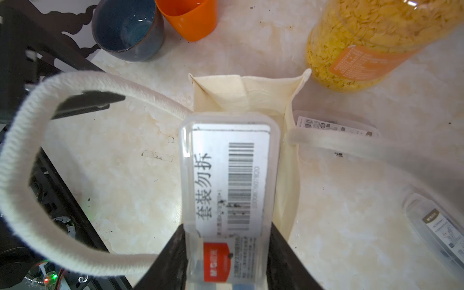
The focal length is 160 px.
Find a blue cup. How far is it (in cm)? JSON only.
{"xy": [126, 30], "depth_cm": 36.9}
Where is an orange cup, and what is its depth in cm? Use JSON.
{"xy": [190, 17], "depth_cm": 28.6}
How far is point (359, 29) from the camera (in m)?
0.18
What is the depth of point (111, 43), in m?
0.34
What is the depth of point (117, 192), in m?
0.33
